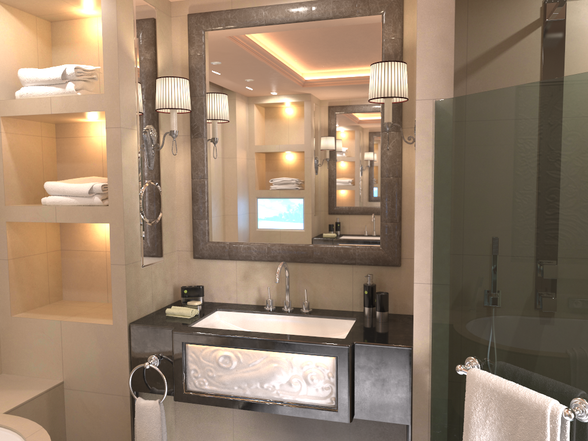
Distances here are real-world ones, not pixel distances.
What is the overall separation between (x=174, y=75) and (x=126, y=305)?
1265 millimetres

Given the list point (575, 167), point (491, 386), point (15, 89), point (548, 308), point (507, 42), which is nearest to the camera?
point (491, 386)

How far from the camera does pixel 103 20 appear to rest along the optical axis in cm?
232

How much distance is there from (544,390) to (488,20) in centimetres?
253

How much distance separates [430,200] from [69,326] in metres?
1.85

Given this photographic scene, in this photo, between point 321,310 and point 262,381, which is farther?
point 321,310

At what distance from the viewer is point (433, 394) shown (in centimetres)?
332

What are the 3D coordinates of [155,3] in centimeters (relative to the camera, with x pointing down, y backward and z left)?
(-111, -261, 71)

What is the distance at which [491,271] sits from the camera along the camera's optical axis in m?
3.75

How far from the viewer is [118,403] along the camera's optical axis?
8.09ft

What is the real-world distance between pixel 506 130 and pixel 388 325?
2.39 meters

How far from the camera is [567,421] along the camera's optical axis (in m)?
1.30

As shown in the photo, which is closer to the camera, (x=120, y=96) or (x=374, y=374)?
(x=374, y=374)

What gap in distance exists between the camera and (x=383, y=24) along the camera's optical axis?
7.99 ft

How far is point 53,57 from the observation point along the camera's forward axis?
285cm

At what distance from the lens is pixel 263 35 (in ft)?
8.58

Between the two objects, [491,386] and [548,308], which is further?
[548,308]

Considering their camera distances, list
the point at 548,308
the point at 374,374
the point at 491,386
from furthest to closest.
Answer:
the point at 548,308 > the point at 374,374 > the point at 491,386

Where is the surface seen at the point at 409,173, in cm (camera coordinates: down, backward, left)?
(-23, -249, -56)

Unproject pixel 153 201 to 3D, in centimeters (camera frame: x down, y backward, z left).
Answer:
(-10, -261, 72)

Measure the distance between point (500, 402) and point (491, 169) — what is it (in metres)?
2.86

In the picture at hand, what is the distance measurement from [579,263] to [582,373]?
77 cm

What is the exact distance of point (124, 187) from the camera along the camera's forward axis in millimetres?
2379
